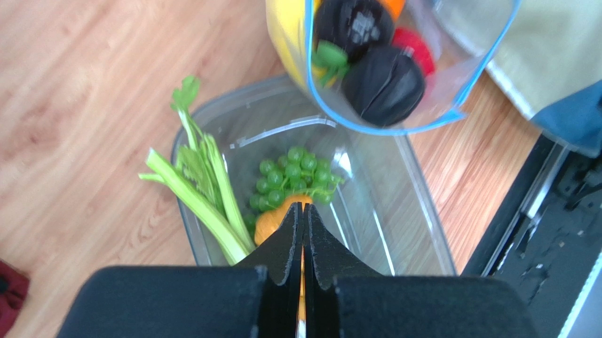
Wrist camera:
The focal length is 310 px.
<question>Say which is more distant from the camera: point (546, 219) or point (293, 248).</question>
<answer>point (546, 219)</answer>
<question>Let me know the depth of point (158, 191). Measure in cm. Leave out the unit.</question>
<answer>38.0</answer>
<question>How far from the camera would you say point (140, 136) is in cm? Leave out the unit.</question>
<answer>38.4</answer>
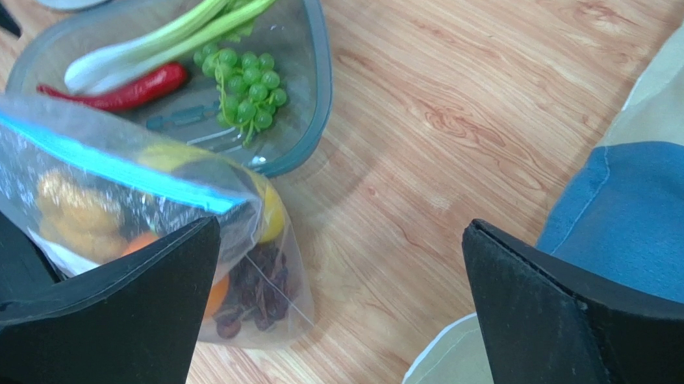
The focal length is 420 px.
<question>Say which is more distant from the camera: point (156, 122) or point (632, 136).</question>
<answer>point (156, 122)</answer>
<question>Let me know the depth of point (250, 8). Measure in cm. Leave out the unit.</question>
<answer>42.9</answer>
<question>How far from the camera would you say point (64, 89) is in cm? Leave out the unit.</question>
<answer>48.9</answer>
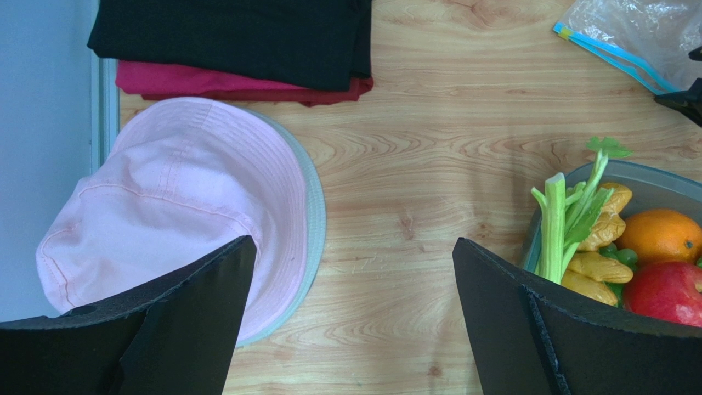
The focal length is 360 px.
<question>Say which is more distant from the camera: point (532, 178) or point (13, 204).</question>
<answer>point (532, 178)</answer>
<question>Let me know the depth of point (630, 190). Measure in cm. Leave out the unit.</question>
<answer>37.8</answer>
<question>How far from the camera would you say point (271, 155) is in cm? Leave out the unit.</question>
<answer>33.7</answer>
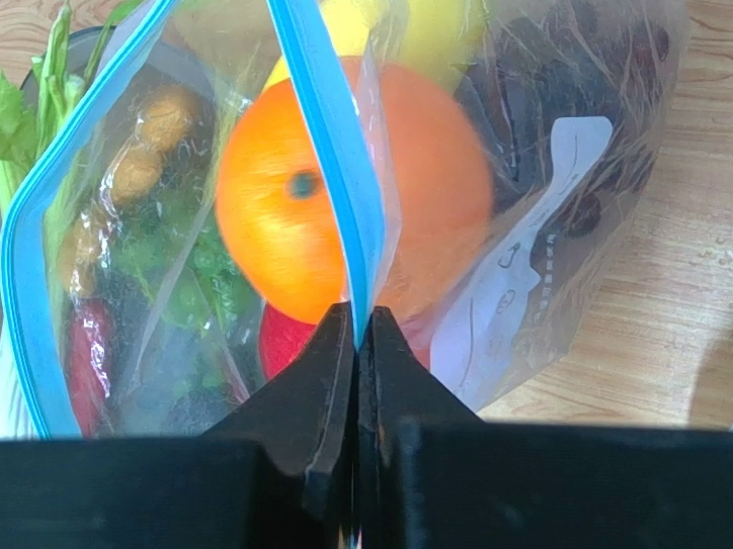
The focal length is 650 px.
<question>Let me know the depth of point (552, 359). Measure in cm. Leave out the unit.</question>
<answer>32.1</answer>
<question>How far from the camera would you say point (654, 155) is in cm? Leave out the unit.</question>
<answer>30.4</answer>
